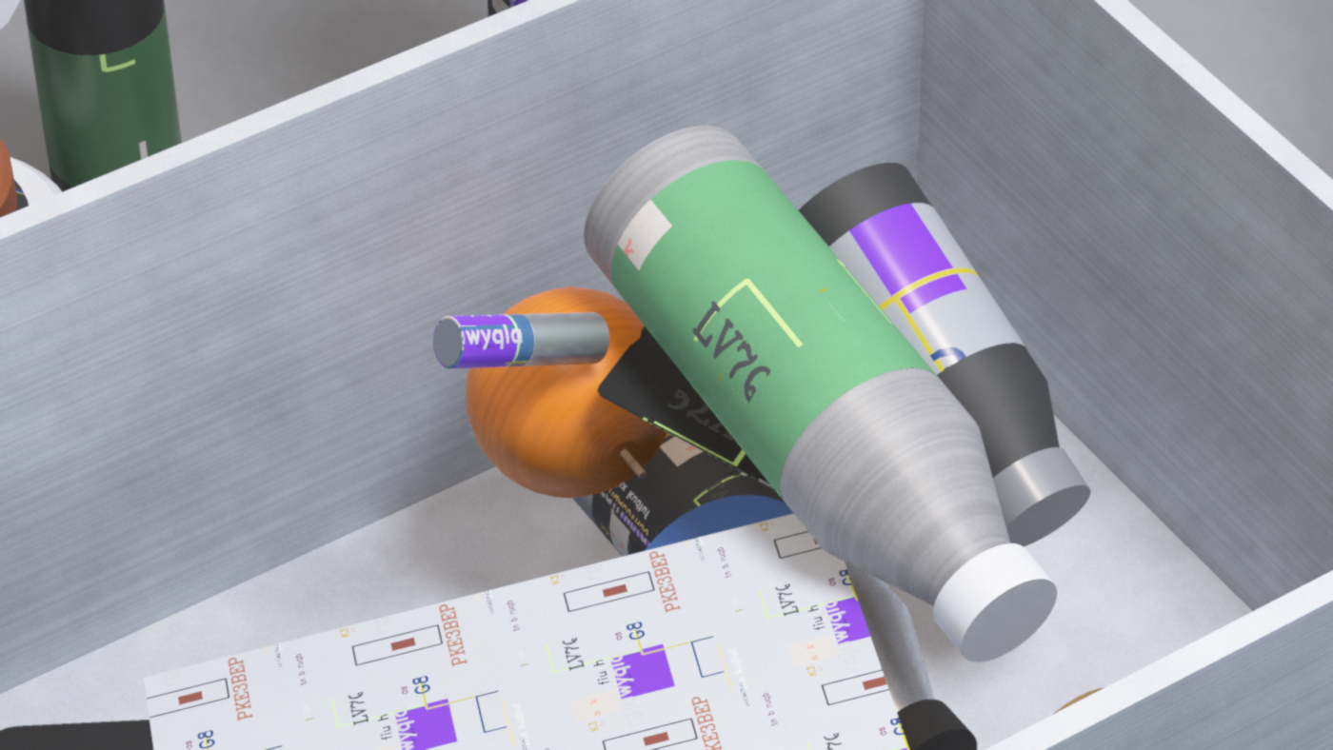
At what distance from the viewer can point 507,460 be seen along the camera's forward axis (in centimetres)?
117.3

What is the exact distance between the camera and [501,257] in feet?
3.982

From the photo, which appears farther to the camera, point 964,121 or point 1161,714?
point 964,121

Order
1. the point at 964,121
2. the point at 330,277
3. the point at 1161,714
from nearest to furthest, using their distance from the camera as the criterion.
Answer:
1. the point at 1161,714
2. the point at 330,277
3. the point at 964,121

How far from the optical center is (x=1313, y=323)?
44.54 inches

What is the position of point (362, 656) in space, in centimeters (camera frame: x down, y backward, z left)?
(7.5, -111.5, 8.1)

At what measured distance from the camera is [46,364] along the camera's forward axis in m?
1.136

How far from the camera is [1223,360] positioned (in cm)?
118.1

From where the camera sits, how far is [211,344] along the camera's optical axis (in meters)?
1.168

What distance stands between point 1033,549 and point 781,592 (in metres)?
0.156

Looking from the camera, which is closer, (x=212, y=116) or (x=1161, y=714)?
(x=1161, y=714)

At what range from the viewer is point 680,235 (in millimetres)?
1129

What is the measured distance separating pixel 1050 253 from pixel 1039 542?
3.40 inches

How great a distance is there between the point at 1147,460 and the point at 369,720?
273 millimetres

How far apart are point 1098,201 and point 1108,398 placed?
0.234 feet

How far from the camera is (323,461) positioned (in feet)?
4.017

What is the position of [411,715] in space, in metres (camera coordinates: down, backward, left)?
(0.089, -1.095, 0.067)
